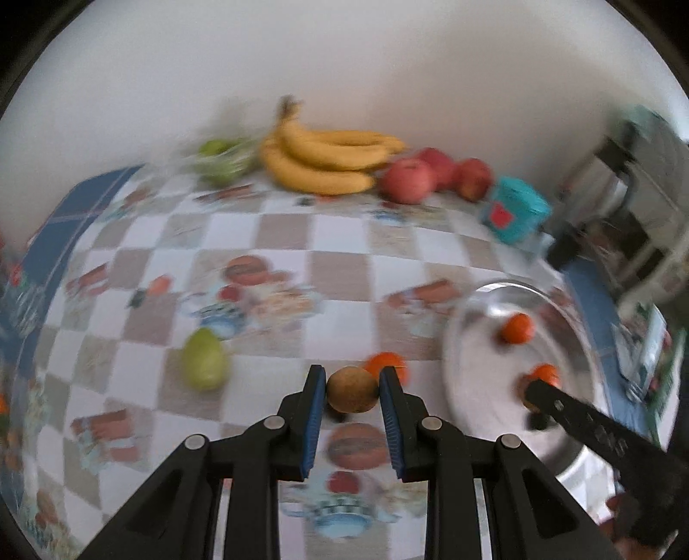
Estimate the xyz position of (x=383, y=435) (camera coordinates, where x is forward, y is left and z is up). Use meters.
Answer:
(0.197, -0.028, -0.109)

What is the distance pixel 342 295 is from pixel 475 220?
0.273 metres

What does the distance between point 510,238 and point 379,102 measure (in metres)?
0.312

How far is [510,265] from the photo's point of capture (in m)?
0.339

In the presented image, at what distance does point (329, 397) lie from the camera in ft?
0.402

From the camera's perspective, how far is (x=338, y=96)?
33.9cm

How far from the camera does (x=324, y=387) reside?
0.114m

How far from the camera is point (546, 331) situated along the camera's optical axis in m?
0.273

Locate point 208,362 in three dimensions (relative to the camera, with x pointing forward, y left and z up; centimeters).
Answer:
(17.7, 10.6, -4.5)

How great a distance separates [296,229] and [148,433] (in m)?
0.269

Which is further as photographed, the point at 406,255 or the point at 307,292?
the point at 406,255

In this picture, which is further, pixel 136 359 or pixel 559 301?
pixel 559 301

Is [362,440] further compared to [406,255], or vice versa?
[406,255]

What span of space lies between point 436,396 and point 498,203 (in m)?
0.308

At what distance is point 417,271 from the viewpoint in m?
0.296

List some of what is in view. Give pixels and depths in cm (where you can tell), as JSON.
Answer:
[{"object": "teal box", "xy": [514, 213], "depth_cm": 32.1}, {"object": "orange", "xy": [385, 363]}, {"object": "small brown round fruit", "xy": [352, 390], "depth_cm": 12.0}, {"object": "green pear", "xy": [203, 358], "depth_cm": 17.6}, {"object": "bowl", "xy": [469, 310], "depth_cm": 24.9}]

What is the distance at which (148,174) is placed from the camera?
0.349m

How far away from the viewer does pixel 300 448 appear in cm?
6.9
